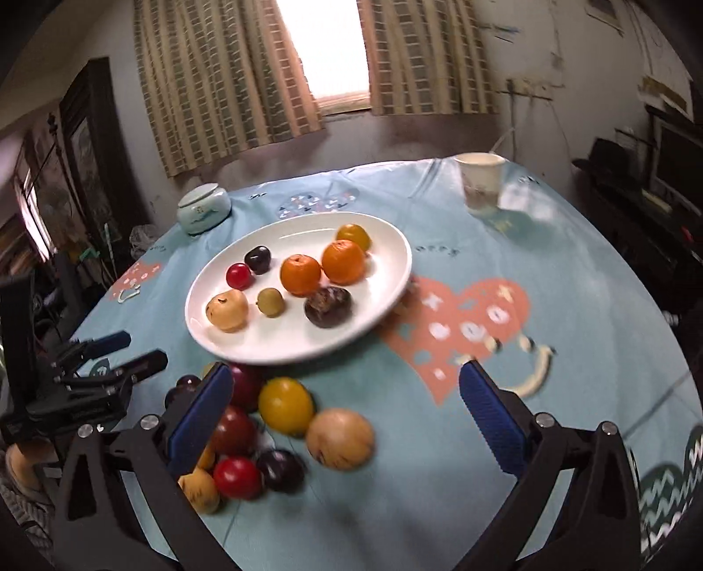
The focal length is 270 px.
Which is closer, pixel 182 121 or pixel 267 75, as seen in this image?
pixel 267 75

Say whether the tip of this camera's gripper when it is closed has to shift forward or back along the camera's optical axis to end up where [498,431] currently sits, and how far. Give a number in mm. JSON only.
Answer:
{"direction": "back", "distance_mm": 58}

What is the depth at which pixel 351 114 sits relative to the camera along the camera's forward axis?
3.027ft

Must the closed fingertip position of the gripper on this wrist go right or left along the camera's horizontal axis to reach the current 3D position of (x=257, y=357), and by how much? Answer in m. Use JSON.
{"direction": "left", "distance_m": 0.069}

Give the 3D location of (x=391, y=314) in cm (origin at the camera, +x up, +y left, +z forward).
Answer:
(-2.5, -4.0, 24.6)

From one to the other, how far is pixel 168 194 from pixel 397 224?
147.8 cm

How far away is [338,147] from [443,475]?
1136mm

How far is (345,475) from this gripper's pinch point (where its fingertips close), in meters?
0.085

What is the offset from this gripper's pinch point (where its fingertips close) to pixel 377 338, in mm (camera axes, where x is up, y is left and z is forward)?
(-7, -24, 98)

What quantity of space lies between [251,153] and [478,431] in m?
1.285

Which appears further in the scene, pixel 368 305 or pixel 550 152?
pixel 550 152

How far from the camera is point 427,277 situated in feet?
0.898

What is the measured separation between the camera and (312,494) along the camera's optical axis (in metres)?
0.134

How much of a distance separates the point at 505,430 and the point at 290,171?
123.3 centimetres

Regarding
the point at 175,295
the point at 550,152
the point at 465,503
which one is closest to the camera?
the point at 465,503

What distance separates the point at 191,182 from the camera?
119.2cm

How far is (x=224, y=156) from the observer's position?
1.063 meters

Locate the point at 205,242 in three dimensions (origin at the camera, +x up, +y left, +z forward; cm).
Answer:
(8.9, 28.4, 48.1)

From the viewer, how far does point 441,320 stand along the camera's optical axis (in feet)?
0.741

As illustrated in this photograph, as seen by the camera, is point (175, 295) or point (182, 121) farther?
point (182, 121)

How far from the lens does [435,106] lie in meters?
0.721

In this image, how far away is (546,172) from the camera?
0.863 meters

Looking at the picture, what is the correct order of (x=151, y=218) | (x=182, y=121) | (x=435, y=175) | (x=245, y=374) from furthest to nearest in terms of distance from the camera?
1. (x=151, y=218)
2. (x=182, y=121)
3. (x=435, y=175)
4. (x=245, y=374)

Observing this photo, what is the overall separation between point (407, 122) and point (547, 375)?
1041mm

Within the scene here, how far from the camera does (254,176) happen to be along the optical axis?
3.780ft

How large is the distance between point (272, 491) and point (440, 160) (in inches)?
25.10

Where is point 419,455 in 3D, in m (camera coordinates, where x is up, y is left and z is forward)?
(-0.107, -0.046, 0.143)
